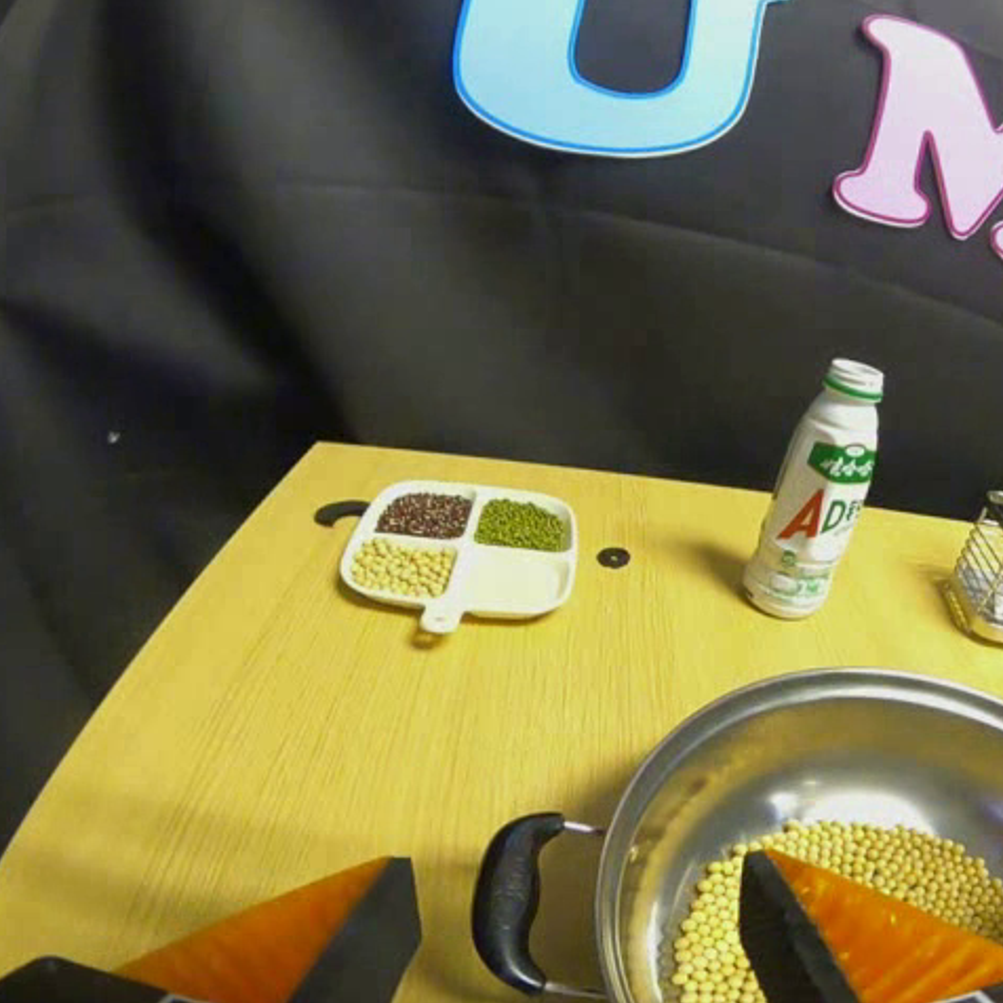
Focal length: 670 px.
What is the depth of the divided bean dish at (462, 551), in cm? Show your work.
Real size ~ 16.4 cm
Edges: (342, 557), (576, 557)
Size in the image = 576 - 342 = 234 px
Depth = focal length * real size / size in the image = 670 * 16.4 / 234 = 47.0 cm
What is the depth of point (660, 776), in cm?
25.0
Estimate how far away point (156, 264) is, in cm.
50.2
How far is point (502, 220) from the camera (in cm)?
55.8
